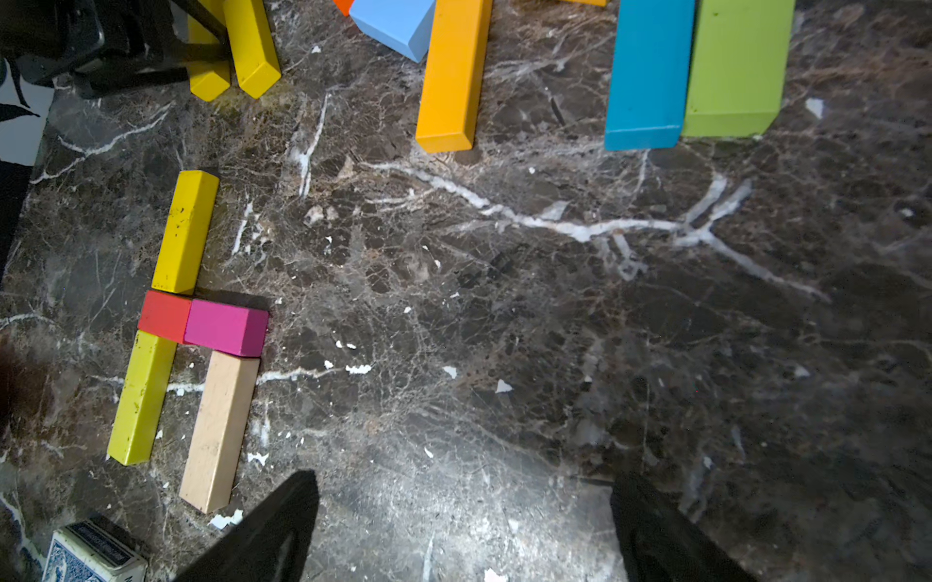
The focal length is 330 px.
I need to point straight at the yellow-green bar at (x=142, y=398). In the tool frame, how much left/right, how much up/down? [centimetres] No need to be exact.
Move 24 cm to the left and 8 cm down.
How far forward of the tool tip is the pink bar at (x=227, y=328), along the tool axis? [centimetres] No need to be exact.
Around 12 cm to go.
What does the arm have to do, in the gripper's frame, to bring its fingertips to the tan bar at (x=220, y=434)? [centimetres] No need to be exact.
The hand-frame displacement from the fingertips to the tan bar at (x=220, y=434) is 15 cm to the left, 7 cm down and 8 cm forward.
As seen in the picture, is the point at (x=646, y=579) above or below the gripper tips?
The point at (x=646, y=579) appears below the gripper tips in the picture.
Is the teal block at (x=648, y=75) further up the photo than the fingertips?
Yes.
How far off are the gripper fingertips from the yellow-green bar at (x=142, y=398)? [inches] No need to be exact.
About 11 in straight-line.
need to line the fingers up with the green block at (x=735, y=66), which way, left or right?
Right, judging by the image.
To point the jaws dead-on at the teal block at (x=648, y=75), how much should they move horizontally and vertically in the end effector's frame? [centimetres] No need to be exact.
In the tool frame, pointing the fingers straight at the teal block at (x=648, y=75) calls for a shift of 8 cm to the right and 11 cm up.
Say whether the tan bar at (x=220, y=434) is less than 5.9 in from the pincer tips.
No.
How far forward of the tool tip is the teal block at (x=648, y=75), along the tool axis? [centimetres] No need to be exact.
About 10 cm along the axis.
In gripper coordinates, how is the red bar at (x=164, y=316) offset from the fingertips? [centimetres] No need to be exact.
Measured from the fingertips in the tool frame, the red bar at (x=164, y=316) lies 22 cm to the left, 3 cm down and 15 cm forward.
